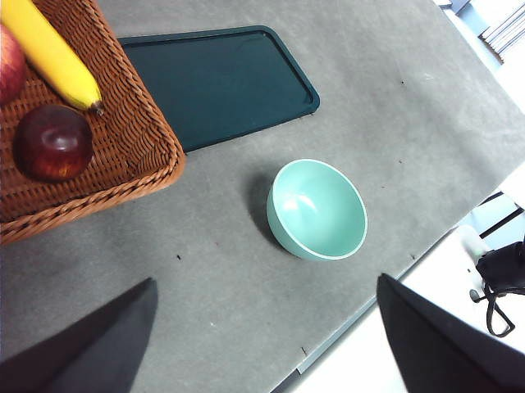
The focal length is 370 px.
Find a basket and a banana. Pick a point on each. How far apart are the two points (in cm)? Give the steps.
Basket: at (137, 160), depth ≈ 37.3 cm
Banana: at (44, 47), depth ≈ 34.8 cm
Offset in the image plane ≈ 12.9 cm
Depth offset = 37.3 - 34.8 = 2.5 cm
Total distance = √(offset in the image plane² + depth offset²) = √(12.9² + 2.5²) = 13.1 cm
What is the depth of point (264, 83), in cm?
53.2
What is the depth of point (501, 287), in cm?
52.7
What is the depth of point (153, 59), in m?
0.462
